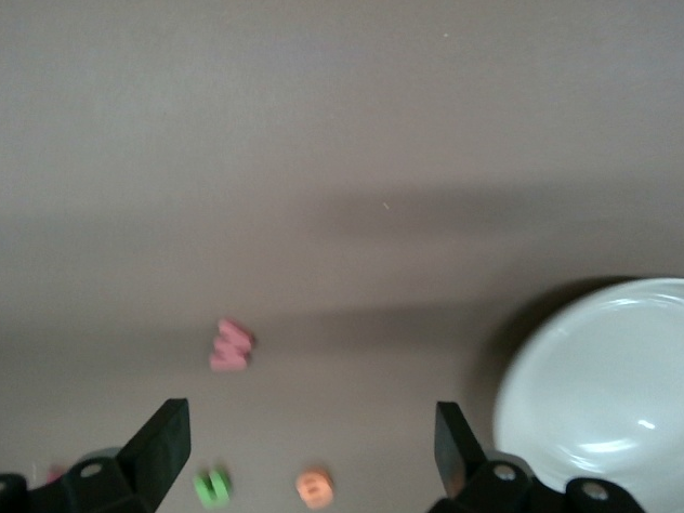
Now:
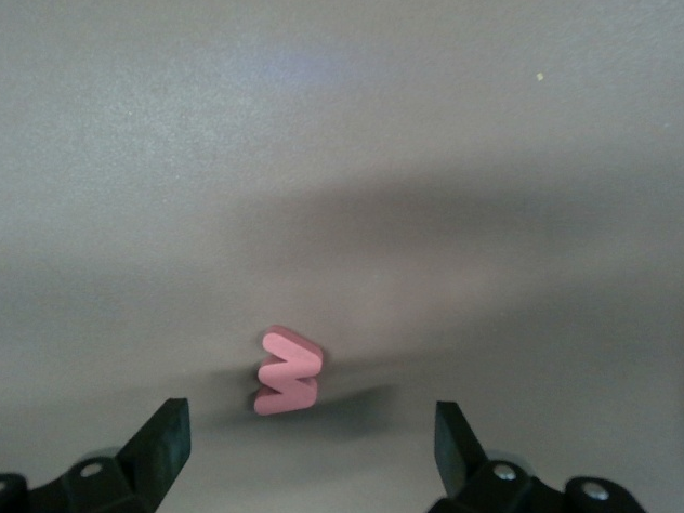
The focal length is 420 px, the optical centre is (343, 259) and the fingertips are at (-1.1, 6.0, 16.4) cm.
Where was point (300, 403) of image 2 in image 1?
[237, 367]
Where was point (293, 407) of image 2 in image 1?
[233, 369]
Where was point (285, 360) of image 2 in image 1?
[229, 339]
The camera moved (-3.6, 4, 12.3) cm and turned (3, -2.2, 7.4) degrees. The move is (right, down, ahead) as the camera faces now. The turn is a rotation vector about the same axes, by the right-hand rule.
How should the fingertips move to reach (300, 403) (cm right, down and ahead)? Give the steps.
Match in image 1: (237, 367)
Lens distortion: small, but the shift is too small to rely on once the turn is undone
Depth by eye ≈ 17.0 cm
Right of the camera = (x - centre x) · depth / focal length = (300 - 343) · 17.0 / 420 = -1.7 cm
Down from the camera = (y - centre y) · depth / focal length = (403 - 259) · 17.0 / 420 = 5.8 cm
From the fingertips = (right, down, depth) - fingertips = (-1.7, 5.8, 17.0) - (-1.1, 6.0, 16.4) = (-0.6, -0.2, 0.6) cm
Would closing now pinch that exact spot? maybe
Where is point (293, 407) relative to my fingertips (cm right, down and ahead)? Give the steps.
Match in image 1: (233, 369)
Lens distortion: small, but the shift is too small to rely on once the turn is undone
Depth by eye ≈ 17.1 cm
Right of the camera = (x - centre x) · depth / focal length = (293 - 343) · 17.1 / 420 = -2.0 cm
Down from the camera = (y - centre y) · depth / focal length = (407 - 259) · 17.1 / 420 = 6.0 cm
From the fingertips = (right, down, depth) - fingertips = (-2.0, 6.0, 17.1) - (-1.1, 6.0, 16.4) = (-0.9, 0.0, 0.7) cm
Would closing now pinch that exact spot? maybe
